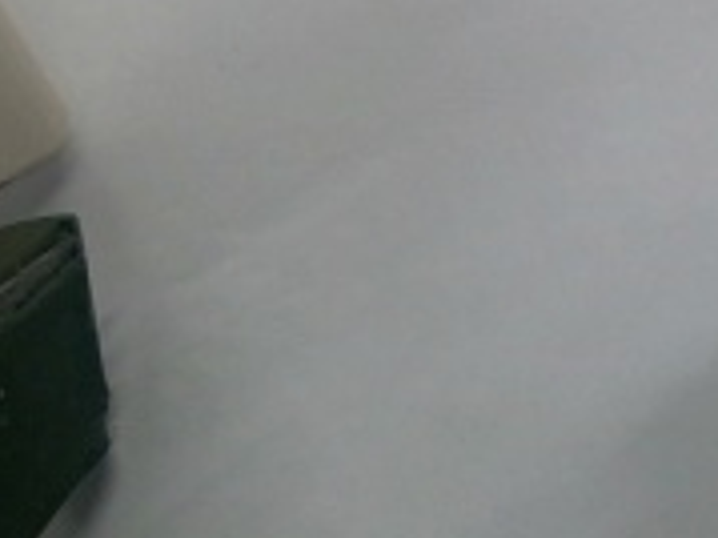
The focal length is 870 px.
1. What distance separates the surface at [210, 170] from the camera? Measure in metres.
0.112 meters
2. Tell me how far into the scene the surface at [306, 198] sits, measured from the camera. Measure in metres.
0.109 meters
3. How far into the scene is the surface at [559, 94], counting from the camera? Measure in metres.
0.114 meters
